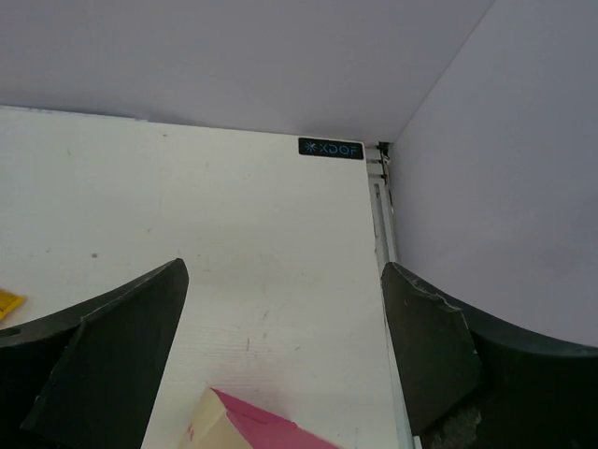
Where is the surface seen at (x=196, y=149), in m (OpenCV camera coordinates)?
(-0.157, -0.124, 0.560)

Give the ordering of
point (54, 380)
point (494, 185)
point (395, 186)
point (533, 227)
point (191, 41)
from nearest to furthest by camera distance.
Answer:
point (54, 380) < point (533, 227) < point (494, 185) < point (191, 41) < point (395, 186)

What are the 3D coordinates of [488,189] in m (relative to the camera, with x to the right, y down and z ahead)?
(0.208, -0.045, 0.401)

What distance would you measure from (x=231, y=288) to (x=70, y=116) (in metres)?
0.36

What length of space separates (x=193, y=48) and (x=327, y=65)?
6.80 inches

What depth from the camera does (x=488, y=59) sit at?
0.41m

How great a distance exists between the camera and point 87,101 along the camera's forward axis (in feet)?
1.75

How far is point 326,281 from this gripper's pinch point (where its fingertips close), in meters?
0.38

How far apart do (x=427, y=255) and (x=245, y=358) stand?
0.929 ft

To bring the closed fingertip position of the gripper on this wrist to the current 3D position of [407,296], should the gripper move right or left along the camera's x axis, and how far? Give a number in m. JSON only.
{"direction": "right", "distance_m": 0.041}

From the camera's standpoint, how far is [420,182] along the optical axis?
0.54 metres

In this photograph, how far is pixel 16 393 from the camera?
0.06 metres

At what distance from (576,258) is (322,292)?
29.7 centimetres

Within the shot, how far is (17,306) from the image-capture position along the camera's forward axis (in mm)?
430

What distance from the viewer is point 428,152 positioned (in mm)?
527

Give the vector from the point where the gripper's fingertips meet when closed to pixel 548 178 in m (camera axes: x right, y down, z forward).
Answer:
(0.230, -0.063, 0.177)

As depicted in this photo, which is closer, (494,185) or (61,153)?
(494,185)

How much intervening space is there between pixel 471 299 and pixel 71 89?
596 mm

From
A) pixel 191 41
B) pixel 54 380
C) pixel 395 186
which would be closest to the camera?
pixel 54 380

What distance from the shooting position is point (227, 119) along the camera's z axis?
57.6cm

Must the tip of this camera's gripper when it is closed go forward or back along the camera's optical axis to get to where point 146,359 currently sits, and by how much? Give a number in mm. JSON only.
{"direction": "back", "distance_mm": 38}

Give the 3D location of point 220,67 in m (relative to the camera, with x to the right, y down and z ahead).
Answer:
(-0.106, -0.216, 0.486)

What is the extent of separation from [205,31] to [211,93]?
10.0 centimetres

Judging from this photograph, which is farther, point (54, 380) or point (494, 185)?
point (494, 185)

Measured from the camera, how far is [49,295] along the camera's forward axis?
443 mm

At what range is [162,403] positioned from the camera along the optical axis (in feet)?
1.38

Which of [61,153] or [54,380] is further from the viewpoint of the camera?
[61,153]
